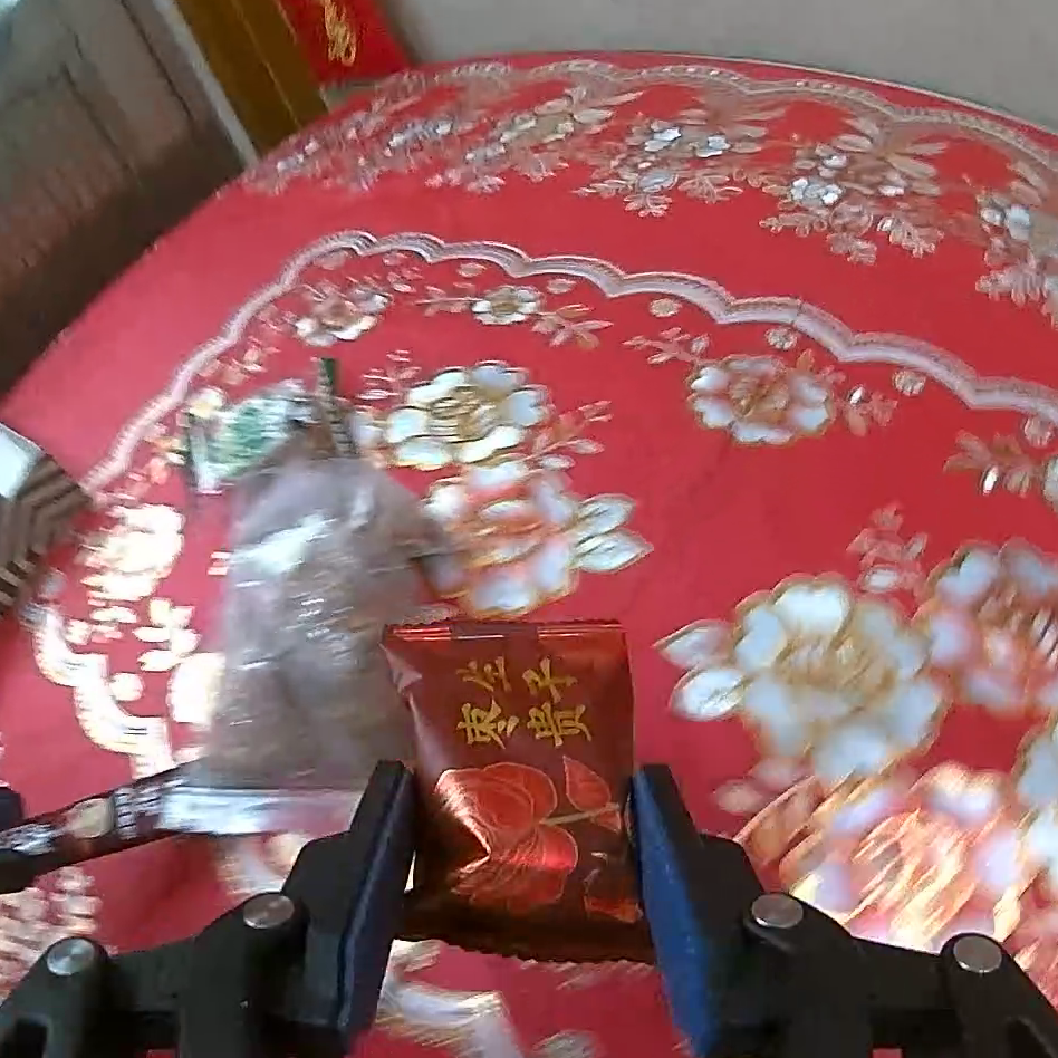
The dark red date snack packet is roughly 0.034 meters across.
